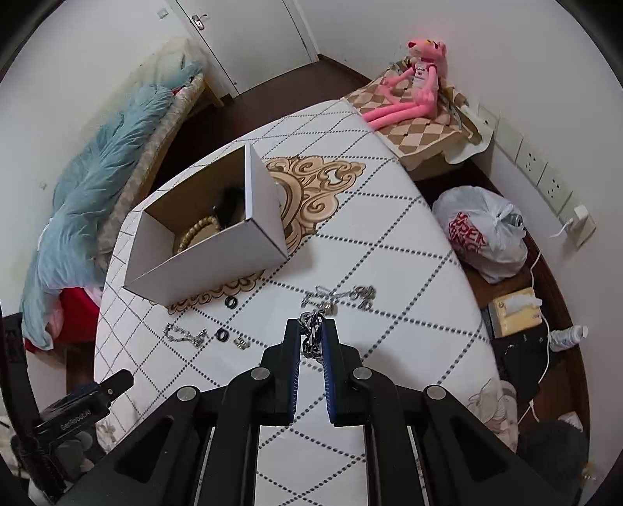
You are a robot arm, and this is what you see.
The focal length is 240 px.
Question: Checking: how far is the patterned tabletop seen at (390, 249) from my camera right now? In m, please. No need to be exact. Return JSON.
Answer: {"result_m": 0.20}

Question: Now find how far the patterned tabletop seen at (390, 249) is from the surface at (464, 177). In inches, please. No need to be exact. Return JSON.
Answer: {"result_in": 26}

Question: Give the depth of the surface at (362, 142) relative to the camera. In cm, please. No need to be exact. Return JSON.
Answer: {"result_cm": 28}

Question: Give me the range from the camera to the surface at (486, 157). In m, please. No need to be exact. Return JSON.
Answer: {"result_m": 0.54}

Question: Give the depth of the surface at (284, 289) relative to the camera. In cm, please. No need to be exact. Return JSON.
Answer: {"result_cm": 22}

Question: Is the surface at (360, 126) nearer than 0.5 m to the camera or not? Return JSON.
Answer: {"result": true}

